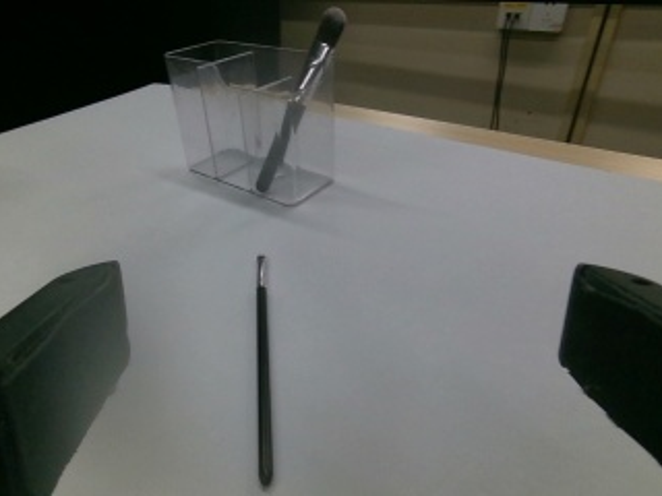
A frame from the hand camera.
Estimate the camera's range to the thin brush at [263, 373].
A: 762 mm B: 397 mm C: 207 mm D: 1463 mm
C

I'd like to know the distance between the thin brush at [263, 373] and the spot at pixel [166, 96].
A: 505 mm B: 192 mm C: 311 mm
A

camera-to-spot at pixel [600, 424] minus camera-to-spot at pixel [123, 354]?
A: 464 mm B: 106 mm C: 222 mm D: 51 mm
B

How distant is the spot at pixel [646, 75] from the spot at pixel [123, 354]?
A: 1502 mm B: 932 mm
A

